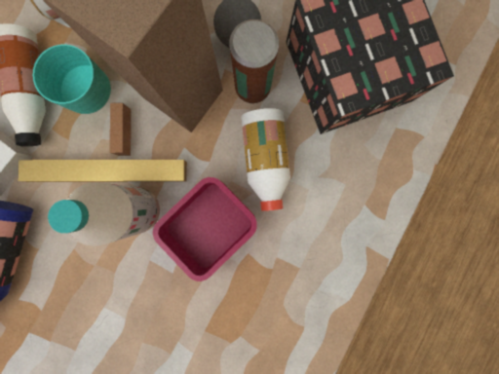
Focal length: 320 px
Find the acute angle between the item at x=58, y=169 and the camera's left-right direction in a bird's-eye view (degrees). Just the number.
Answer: 0
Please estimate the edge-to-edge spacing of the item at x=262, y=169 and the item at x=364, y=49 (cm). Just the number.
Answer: 4.6
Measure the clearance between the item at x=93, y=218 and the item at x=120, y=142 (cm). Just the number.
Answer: 4.7
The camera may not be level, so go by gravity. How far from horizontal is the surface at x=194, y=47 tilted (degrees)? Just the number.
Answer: 90
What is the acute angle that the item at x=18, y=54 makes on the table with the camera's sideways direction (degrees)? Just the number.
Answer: 82
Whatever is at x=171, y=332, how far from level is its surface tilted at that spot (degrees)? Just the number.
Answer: 0
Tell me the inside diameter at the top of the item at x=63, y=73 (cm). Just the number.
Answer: 7.5
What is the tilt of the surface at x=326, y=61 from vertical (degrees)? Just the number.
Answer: 89
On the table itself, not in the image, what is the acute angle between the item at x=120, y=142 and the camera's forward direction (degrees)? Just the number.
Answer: 1
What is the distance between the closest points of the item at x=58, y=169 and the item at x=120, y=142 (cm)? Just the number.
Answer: 0.9
